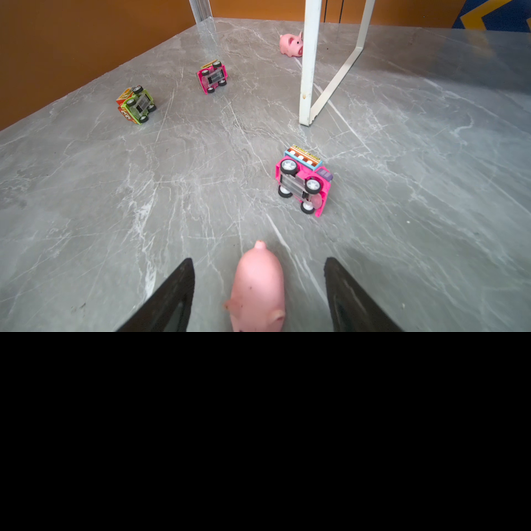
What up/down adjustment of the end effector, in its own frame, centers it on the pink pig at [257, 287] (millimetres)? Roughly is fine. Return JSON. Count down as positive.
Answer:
{"down_mm": 18}
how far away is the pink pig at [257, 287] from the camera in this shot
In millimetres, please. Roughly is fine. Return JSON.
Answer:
{"value_mm": 103}
